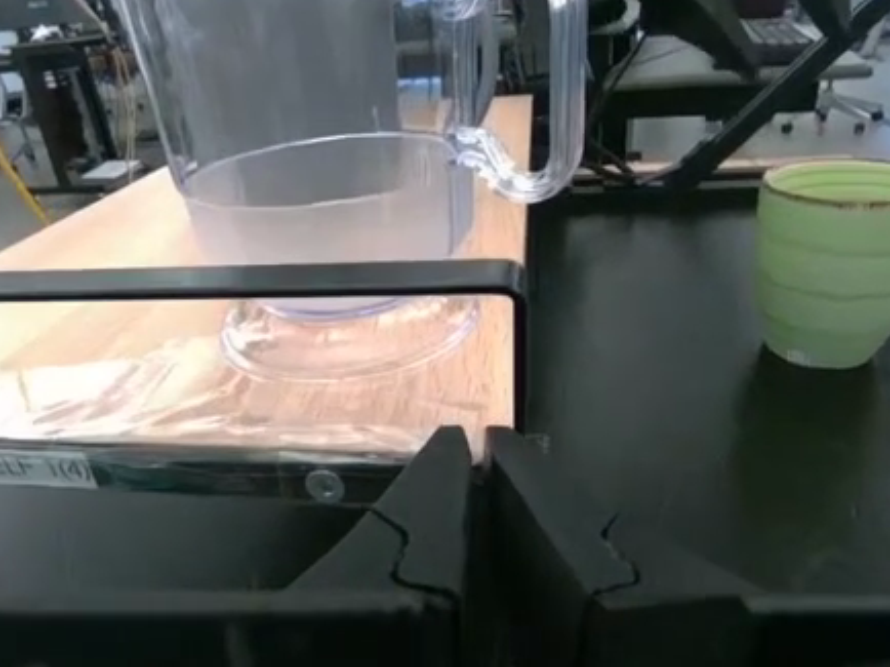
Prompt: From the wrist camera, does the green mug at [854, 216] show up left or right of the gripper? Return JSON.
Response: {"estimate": "right"}

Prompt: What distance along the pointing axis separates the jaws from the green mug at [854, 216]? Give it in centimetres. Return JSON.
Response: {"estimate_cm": 23.6}

